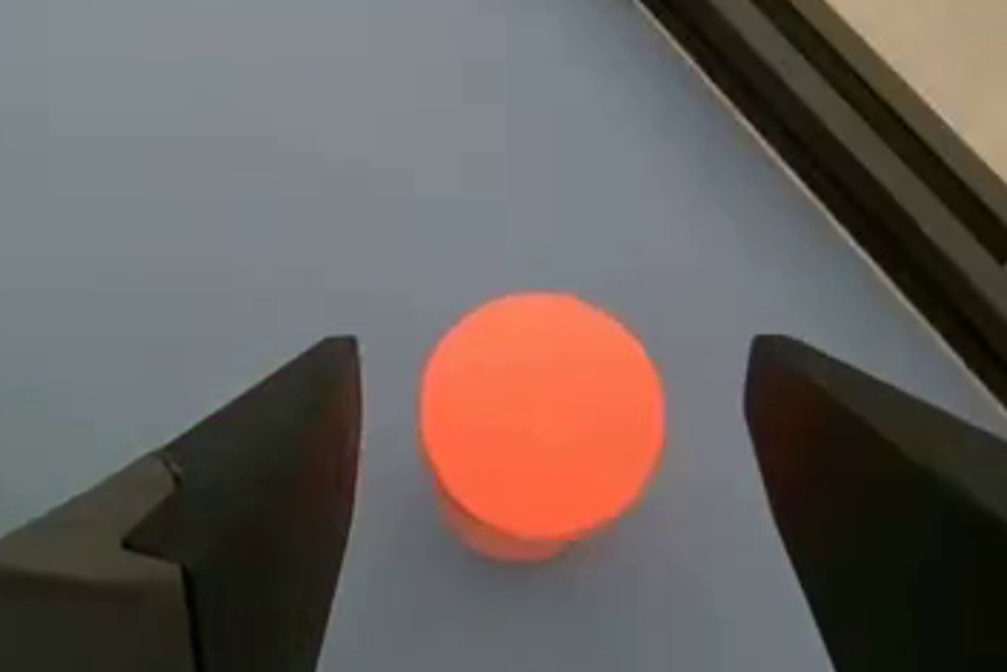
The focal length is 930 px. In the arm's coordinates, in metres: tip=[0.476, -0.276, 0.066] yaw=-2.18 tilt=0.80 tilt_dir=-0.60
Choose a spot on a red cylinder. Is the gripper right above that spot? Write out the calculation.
Red cylinder: pixel (539, 418)
Going straight down, the gripper lands at: (554, 368)
Gap right in the picture ≈ -0.001 m
Gap up in the picture ≈ -0.007 m
Picture right, in the arm's axes = (cos(yaw), sin(yaw)) = (cos(-2.18), sin(-2.18)) = (-0.572, -0.820)
Picture up, in the arm's axes = (-sin(yaw), cos(yaw)) = (0.820, -0.572)
Move = gap right * picture right + gap up * picture up = -0.001 * (-0.572, -0.820) + (-0.007) * (0.820, -0.572) = (-0.005, 0.005) m
New position = tip + move = (0.476, -0.276) + (-0.005, 0.005) = (0.471, -0.271) m
Distance to move = sqrt((-0.005)^2 + 0.005^2) = 0.007 m
Lined up (within 0.02 m)? 0.007 < 0.02, so yes
